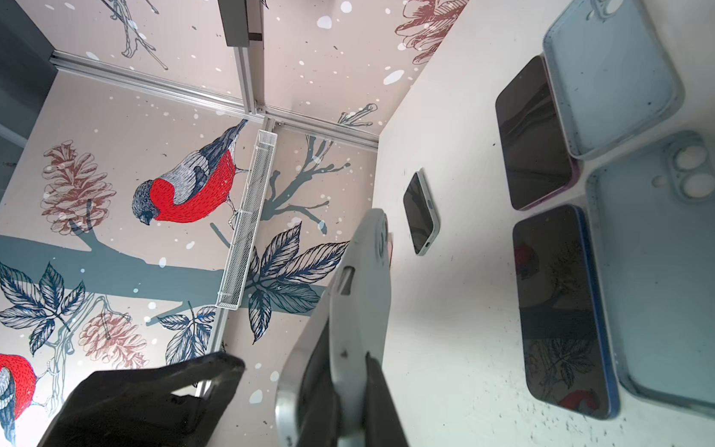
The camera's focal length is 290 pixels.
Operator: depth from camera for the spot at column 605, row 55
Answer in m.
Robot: 0.243 m
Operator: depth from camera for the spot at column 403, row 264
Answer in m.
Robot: 0.580 m
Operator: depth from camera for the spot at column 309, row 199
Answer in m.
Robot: 0.903 m
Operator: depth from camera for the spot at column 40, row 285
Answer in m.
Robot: 0.690 m
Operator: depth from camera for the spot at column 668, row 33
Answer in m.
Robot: 0.203 m
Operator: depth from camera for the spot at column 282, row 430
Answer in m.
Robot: 0.086 m
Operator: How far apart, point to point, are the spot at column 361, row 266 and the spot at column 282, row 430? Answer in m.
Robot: 0.065 m
